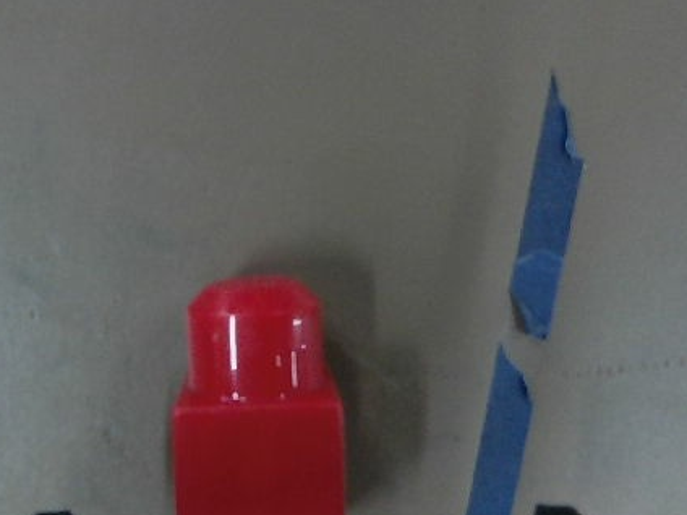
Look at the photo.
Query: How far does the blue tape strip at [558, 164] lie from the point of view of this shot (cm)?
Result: 15.9
